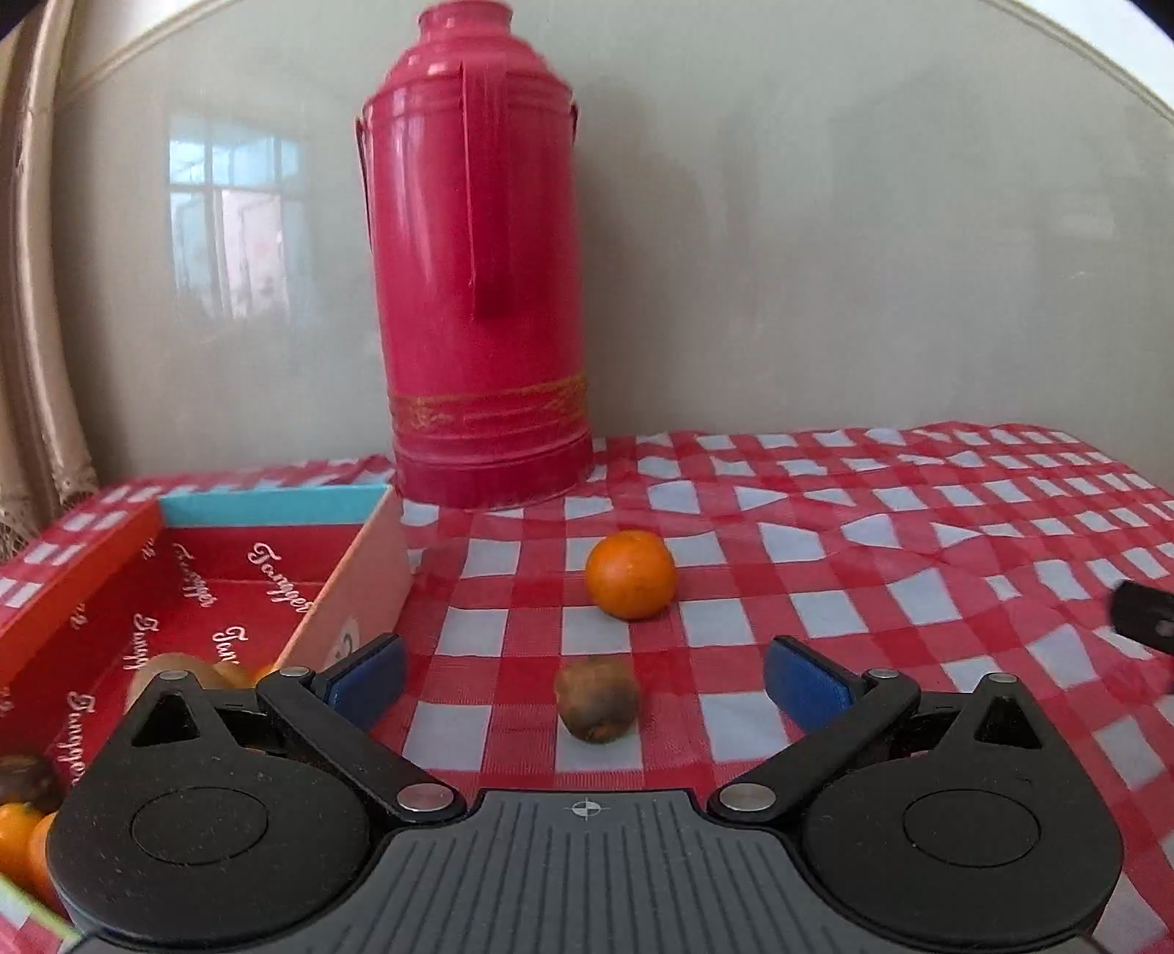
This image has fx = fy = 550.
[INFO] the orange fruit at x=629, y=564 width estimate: 40mm
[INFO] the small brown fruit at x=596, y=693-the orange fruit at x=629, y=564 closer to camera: The small brown fruit
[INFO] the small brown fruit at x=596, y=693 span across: 28mm
